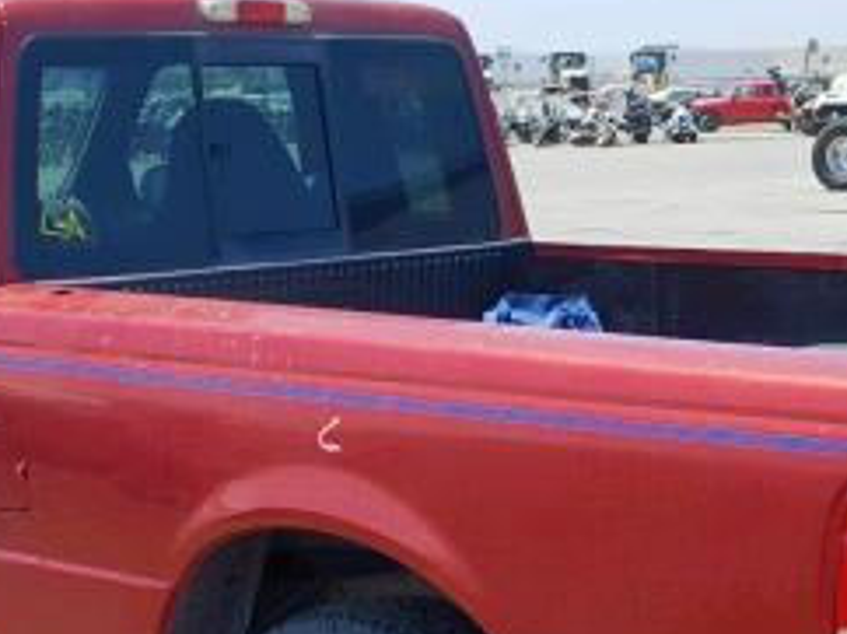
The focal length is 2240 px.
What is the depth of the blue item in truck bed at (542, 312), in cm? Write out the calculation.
Edges: (481, 315), (603, 322)
True size ≈ 29.7 cm
Size in pixels = √((603 − 481)² + (322 − 315)²) = 122 px
Distance from the camera = focal length × true size ÷ size in pixels = 2240 × 29.7 ÷ 122 = 545.3 cm
